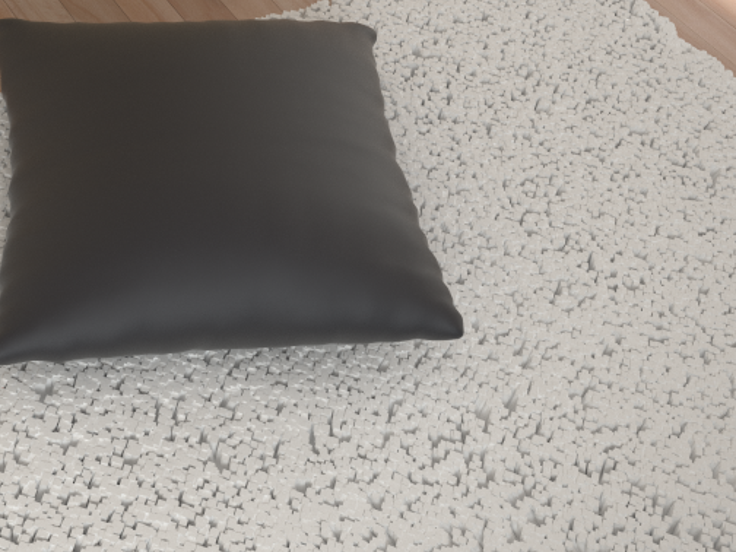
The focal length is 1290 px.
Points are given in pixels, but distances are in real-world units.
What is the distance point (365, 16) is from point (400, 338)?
29.7 inches

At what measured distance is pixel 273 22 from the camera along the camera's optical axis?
6.04ft

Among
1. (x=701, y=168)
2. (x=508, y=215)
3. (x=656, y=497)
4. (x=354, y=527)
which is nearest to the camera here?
(x=354, y=527)

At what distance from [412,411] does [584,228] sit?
0.45m

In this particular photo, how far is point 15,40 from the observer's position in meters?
1.78

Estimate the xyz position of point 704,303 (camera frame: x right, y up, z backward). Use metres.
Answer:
(0.47, -0.03, -1.89)

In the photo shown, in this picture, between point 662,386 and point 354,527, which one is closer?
point 354,527

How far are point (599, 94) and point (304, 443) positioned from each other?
2.89 feet

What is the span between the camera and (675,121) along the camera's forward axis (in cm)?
214

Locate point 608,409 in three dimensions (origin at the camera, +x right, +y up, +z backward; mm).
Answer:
(303, -167, -1723)

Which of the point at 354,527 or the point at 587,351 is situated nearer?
the point at 354,527

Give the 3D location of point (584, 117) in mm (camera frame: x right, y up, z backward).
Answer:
(348, 257, -2112)

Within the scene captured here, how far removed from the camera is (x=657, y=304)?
1.86 m

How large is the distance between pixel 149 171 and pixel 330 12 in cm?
68

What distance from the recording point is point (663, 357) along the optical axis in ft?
5.92

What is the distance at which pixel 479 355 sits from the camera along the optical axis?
173 cm

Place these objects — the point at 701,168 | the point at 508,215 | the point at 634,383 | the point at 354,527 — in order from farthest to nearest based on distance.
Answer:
the point at 701,168, the point at 508,215, the point at 634,383, the point at 354,527

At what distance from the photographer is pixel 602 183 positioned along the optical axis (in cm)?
201

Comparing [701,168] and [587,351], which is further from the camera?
[701,168]

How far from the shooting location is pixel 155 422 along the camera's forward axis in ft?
5.08

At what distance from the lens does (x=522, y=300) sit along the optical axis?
1.82 metres

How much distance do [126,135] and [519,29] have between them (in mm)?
859

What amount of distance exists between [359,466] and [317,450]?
5 cm
